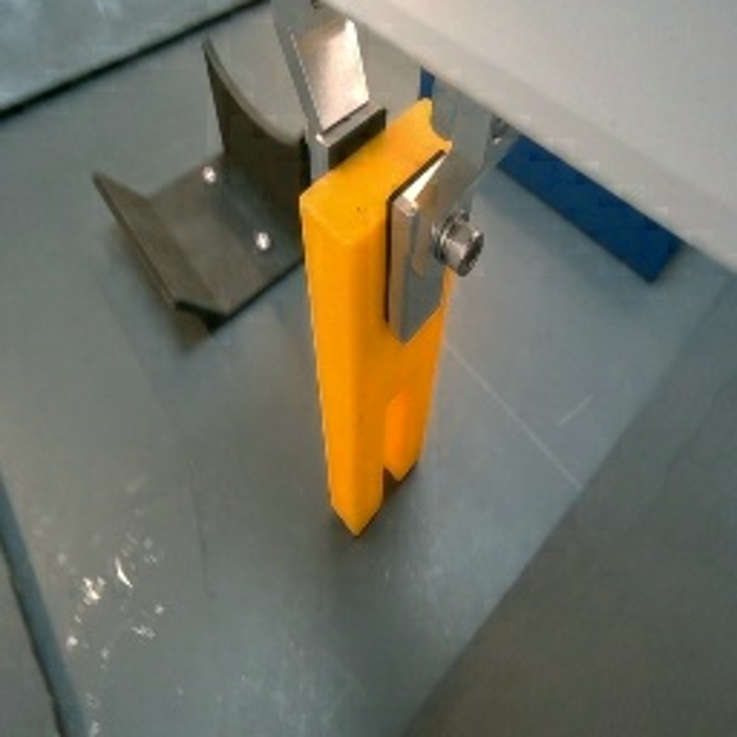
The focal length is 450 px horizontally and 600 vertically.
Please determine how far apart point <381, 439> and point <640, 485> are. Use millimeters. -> 132
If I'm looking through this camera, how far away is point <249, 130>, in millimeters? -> 317
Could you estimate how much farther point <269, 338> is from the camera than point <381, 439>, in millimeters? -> 94
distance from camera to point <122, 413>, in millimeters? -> 272
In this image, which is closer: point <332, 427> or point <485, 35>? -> point <485, 35>
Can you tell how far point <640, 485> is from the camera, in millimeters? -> 220
